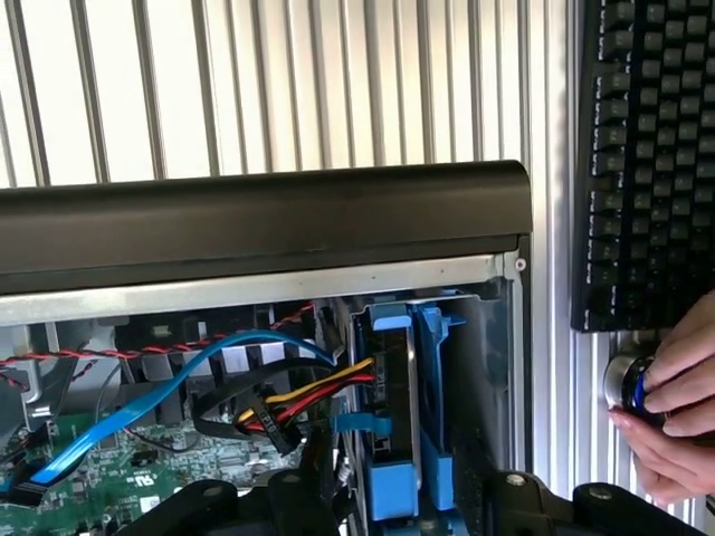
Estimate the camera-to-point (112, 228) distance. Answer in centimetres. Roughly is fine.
16

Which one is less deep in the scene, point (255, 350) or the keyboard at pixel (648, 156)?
point (255, 350)

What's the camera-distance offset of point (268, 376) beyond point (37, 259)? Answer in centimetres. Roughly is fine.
8

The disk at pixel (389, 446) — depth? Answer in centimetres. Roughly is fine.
20

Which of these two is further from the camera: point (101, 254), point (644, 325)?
point (644, 325)

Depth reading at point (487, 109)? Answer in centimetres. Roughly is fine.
34

